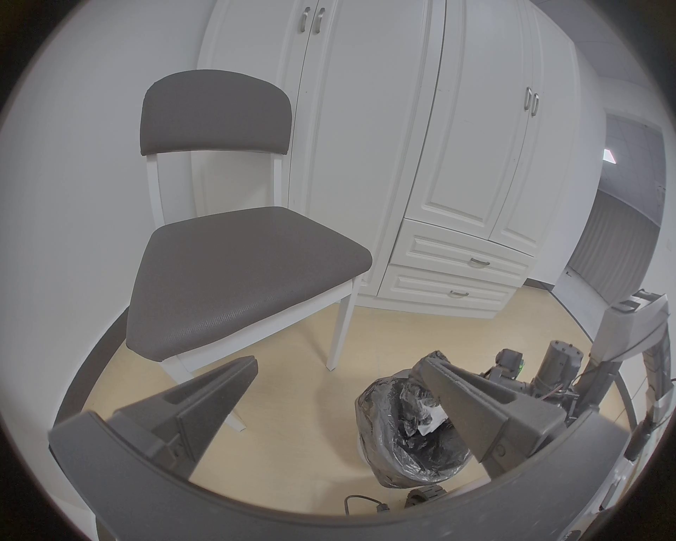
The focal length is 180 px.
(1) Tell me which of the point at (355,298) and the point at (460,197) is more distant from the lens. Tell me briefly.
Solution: The point at (460,197), I'd say.
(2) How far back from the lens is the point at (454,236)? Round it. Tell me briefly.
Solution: Roughly 24 inches from the viewpoint.
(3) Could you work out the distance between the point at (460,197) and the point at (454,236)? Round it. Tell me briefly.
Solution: Estimated: 6 inches.
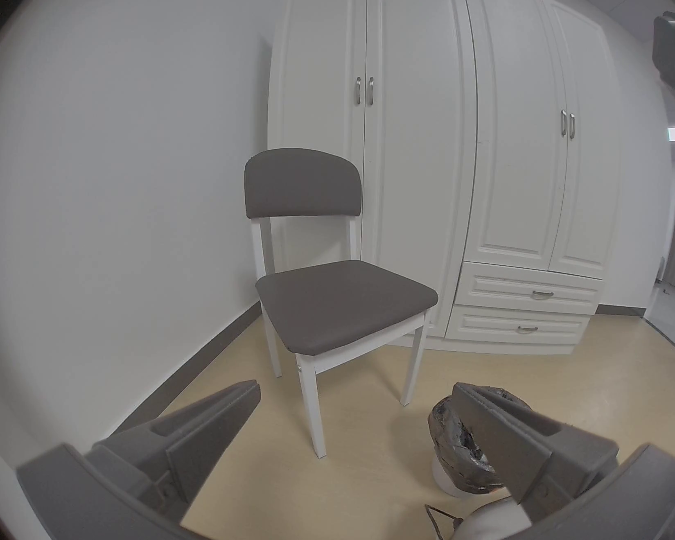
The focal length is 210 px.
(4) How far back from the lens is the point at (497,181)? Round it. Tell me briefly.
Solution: Roughly 24 inches from the viewpoint.
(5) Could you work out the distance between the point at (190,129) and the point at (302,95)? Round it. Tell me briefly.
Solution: Estimated: 17 inches.
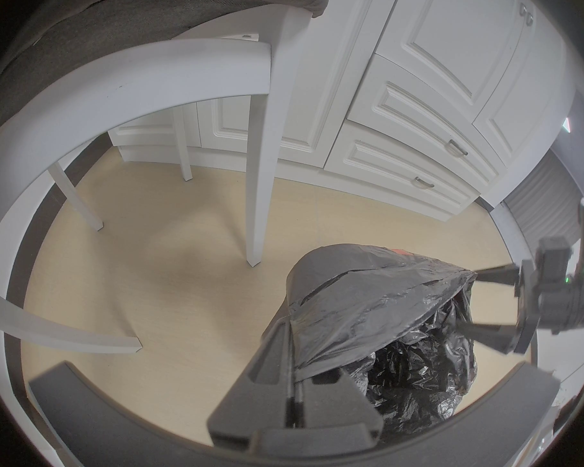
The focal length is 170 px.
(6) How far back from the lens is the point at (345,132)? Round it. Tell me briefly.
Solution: Roughly 16 inches from the viewpoint.
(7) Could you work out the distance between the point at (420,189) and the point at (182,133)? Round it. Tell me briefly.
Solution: Estimated: 33 inches.
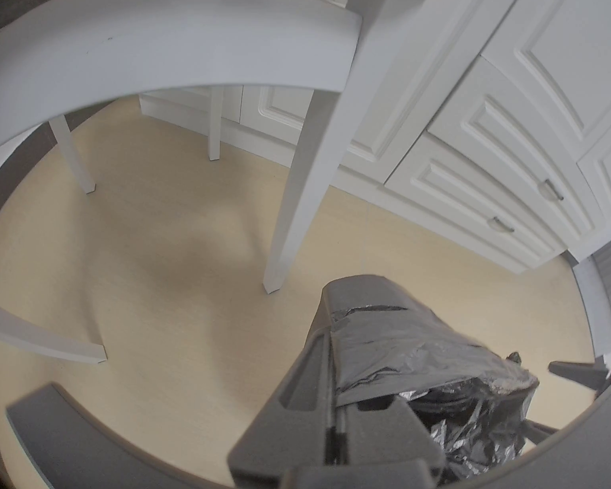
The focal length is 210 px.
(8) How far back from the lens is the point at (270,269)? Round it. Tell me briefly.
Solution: Roughly 12 inches from the viewpoint.
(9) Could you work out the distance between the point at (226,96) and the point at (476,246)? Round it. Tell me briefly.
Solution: Estimated: 35 inches.
